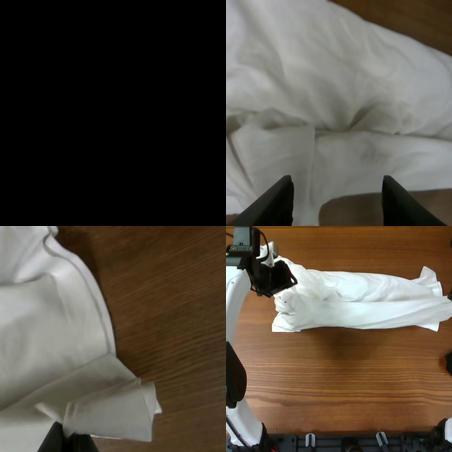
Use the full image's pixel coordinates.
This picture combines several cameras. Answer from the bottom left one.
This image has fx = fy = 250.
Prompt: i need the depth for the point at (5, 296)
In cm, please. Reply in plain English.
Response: Seen from the camera, the point at (5, 296) lies at a depth of 20 centimeters.

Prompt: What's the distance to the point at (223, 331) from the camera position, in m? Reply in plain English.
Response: From the viewpoint of this photo, the point at (223, 331) is 0.20 meters away.

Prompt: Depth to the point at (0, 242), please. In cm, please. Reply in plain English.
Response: Looking through the camera, the point at (0, 242) is about 19 centimeters away.

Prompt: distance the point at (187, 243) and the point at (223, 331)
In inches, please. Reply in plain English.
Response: The distance from the point at (187, 243) to the point at (223, 331) is 3 inches.

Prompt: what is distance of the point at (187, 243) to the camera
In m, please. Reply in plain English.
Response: Relative to the camera, the point at (187, 243) sits at a depth of 0.20 meters.

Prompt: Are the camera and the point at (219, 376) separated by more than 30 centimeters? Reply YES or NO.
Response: NO.

